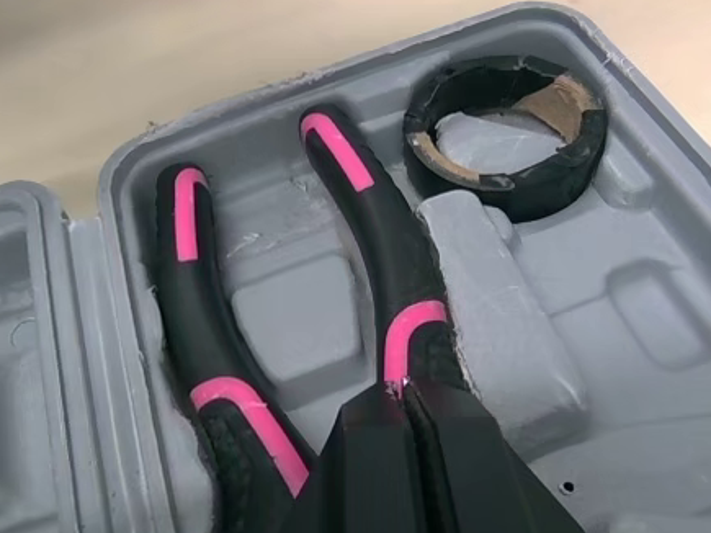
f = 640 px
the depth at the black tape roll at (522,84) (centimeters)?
14.7 centimeters, roughly.
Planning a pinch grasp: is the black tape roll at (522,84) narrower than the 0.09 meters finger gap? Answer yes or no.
yes
